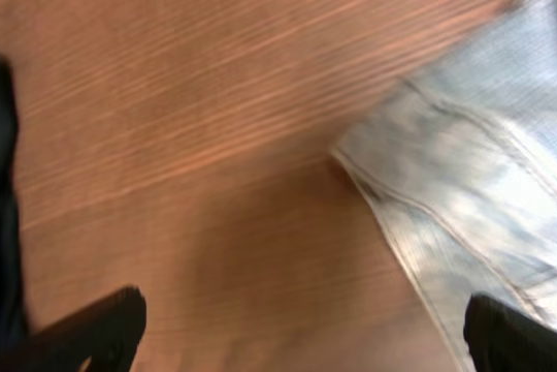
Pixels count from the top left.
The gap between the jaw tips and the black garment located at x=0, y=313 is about 7.9 inches.
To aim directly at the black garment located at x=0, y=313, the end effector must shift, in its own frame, down.
